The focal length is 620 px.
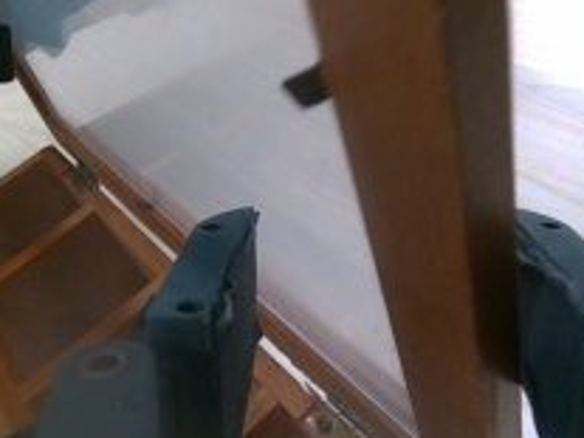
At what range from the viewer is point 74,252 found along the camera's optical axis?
25.2 centimetres

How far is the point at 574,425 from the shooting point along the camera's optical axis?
7.4 cm

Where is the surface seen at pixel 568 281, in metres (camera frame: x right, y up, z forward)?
(0.035, -0.008, 0.076)

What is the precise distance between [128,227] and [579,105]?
20.8 cm

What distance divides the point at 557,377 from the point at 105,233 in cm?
20.7

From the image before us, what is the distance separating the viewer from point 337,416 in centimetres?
15.7

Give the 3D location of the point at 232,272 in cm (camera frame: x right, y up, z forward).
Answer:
(-0.8, -0.7, 8.5)

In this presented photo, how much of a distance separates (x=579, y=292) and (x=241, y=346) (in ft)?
0.15

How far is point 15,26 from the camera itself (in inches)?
8.92

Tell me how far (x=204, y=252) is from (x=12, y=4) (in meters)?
0.17

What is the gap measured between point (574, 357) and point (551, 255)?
0.01 meters

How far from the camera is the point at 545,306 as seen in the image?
0.256 ft

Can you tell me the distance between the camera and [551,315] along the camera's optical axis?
0.08 m

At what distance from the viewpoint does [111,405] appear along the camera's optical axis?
0.204ft

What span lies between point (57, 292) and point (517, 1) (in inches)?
11.53

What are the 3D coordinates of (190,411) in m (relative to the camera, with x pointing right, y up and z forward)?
(-0.012, -0.024, 0.076)

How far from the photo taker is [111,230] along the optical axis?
0.800 feet

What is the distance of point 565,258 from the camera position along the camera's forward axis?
81mm
